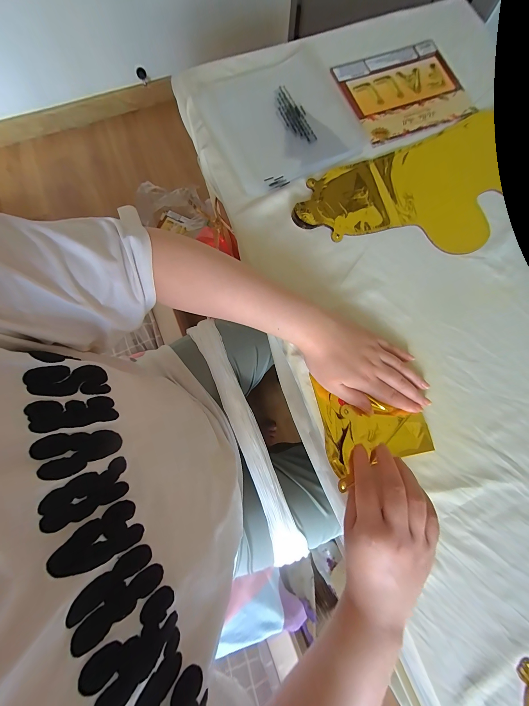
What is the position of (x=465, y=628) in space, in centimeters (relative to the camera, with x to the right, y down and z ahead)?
(21.7, 29.7, 27.7)

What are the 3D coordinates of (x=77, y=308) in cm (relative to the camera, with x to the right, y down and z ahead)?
(-17.1, -4.1, 23.4)

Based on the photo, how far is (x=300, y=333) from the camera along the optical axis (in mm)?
292

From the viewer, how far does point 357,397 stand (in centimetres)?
30.5

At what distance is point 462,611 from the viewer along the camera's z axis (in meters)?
0.28

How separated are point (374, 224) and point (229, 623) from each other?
0.75 m

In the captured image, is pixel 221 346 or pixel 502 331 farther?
pixel 221 346

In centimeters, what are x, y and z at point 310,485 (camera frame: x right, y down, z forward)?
(9.0, 25.7, 49.6)

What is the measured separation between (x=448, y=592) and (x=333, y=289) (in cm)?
37.3

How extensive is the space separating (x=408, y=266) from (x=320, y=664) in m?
0.46

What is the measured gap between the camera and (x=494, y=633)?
0.28 m

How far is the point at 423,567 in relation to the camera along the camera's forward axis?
234mm

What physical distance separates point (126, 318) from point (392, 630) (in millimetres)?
406

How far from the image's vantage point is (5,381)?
0.587 ft

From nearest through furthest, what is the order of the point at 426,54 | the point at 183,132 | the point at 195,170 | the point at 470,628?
the point at 470,628, the point at 426,54, the point at 183,132, the point at 195,170

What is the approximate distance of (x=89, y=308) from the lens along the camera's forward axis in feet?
0.80

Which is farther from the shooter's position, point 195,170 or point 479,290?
point 195,170

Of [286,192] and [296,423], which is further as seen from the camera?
[296,423]

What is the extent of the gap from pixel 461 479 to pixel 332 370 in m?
0.20

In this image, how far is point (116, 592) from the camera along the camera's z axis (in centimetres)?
17.6

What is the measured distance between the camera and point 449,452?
0.31m

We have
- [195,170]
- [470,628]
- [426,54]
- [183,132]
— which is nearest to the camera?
[470,628]

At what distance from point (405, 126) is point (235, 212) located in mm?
303
